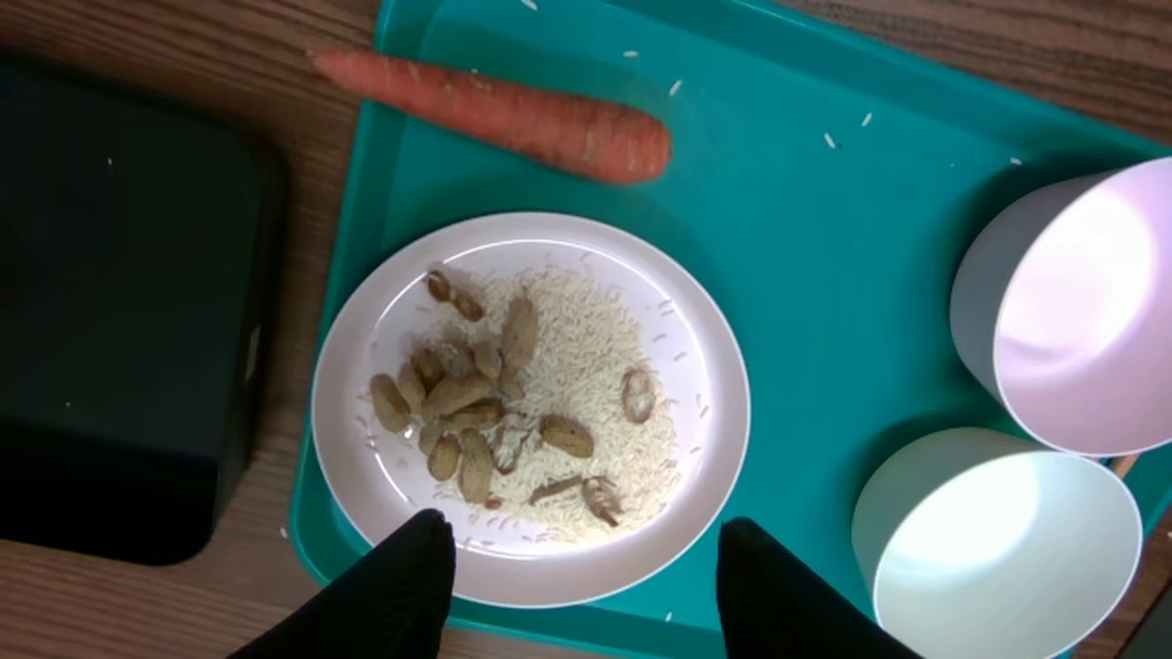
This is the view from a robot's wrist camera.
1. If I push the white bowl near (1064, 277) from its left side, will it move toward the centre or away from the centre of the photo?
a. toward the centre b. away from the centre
b
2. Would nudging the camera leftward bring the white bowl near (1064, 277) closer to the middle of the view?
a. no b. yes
a
